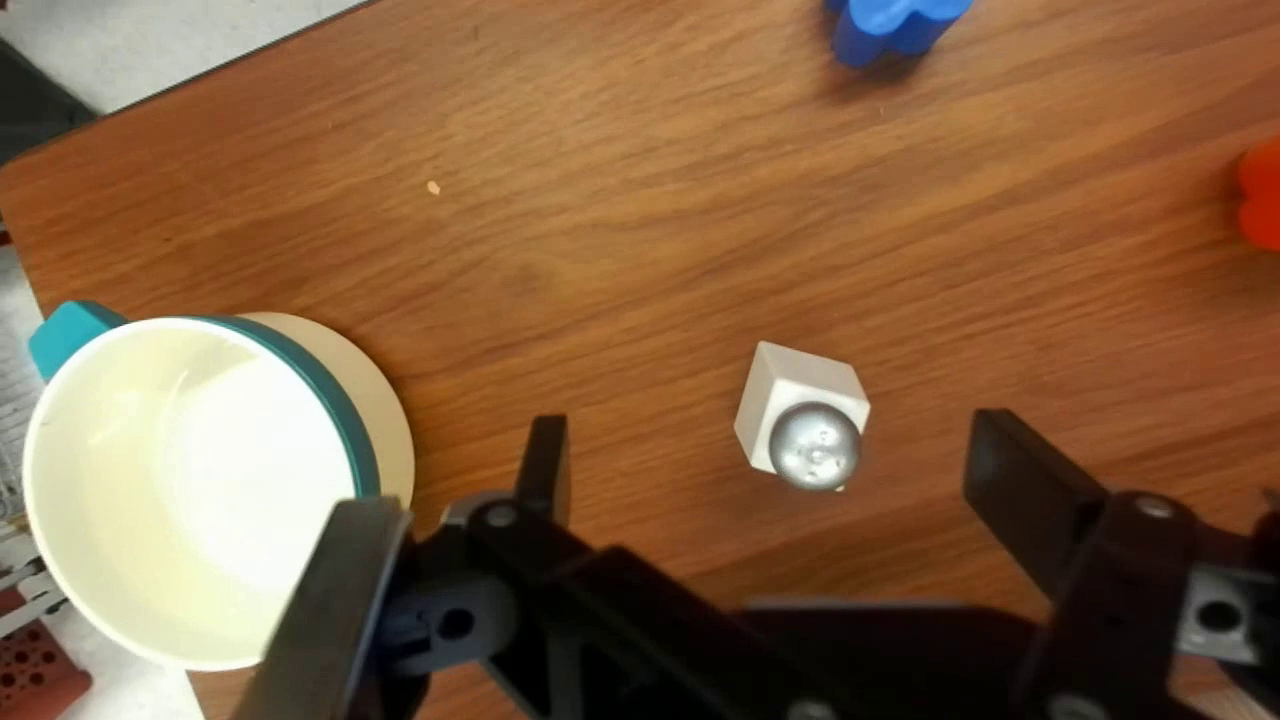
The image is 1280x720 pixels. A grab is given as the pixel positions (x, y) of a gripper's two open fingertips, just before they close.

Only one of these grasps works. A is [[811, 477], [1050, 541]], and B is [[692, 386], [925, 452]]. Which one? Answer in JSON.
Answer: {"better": "B", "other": "finger_hits_object"}

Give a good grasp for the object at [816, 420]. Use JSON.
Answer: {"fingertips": [[722, 403], [896, 427]]}

